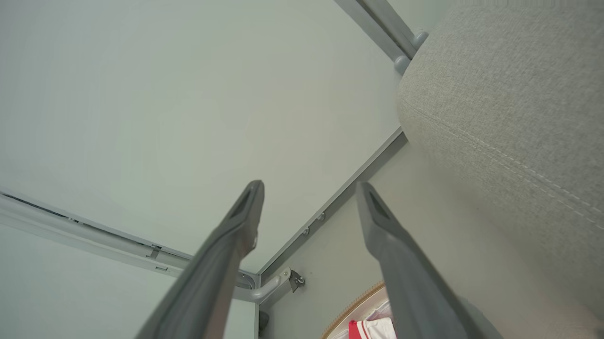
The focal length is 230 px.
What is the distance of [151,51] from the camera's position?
51.9 cm

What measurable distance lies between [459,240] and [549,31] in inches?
17.17

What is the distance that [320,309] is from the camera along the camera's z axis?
723mm

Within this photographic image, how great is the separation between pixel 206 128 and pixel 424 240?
24.90 inches

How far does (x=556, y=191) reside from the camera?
15.9 centimetres

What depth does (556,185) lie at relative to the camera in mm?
159

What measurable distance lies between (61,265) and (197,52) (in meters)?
0.675

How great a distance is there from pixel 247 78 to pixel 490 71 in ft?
1.643

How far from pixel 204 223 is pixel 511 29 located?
0.873 meters

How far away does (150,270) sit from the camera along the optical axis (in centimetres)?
73.1

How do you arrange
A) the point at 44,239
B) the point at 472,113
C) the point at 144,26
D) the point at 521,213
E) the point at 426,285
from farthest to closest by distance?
1. the point at 44,239
2. the point at 144,26
3. the point at 472,113
4. the point at 521,213
5. the point at 426,285

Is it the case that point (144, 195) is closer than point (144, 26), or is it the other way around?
point (144, 26)

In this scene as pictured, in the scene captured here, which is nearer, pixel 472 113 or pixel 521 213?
pixel 521 213

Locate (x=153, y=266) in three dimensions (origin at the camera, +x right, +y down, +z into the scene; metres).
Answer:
(-0.479, 0.321, 0.744)

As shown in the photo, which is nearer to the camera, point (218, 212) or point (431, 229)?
point (431, 229)

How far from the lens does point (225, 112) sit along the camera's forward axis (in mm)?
620

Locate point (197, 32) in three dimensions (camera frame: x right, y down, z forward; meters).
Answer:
(-0.233, -0.307, 0.514)

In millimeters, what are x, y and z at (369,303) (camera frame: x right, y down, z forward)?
(135, 264, 447)

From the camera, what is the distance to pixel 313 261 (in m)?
0.858

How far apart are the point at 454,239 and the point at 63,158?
3.345 feet

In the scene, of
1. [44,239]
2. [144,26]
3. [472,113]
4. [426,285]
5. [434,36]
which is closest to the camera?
[426,285]

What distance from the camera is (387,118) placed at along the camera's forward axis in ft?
2.256

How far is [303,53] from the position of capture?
0.569 m
